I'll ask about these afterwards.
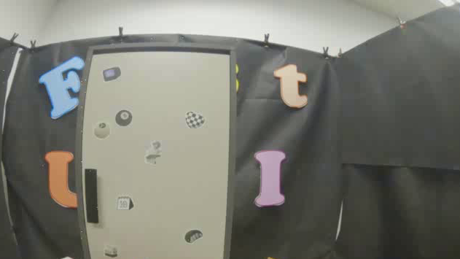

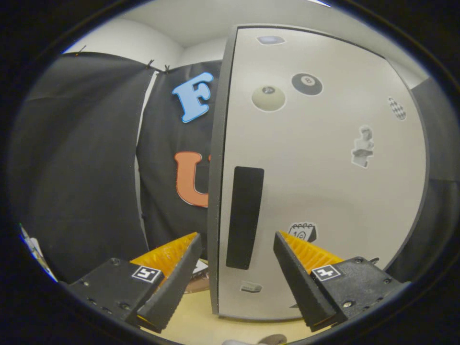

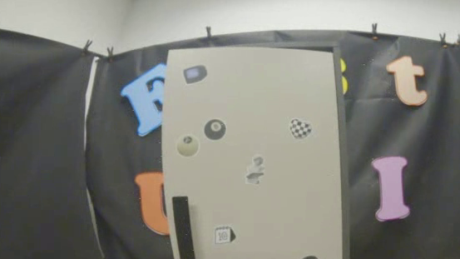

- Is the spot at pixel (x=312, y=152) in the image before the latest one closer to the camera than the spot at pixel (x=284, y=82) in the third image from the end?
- yep
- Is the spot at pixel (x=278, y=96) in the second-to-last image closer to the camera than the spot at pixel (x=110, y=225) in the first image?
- yep
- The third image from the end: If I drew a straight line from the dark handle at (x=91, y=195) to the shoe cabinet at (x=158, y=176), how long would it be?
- 18.6 centimetres
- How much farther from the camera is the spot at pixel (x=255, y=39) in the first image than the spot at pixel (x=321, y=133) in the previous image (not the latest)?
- 111.0 centimetres
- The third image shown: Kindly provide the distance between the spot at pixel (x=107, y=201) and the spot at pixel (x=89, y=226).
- 18.8 centimetres
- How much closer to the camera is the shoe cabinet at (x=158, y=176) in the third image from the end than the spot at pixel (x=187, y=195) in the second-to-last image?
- 24.2 centimetres
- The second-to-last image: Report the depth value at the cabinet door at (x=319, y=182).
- 18.3 centimetres
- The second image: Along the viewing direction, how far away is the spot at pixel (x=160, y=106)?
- 84.1 centimetres
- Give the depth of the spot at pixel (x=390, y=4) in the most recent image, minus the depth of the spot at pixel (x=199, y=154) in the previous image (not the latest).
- 33.8 centimetres
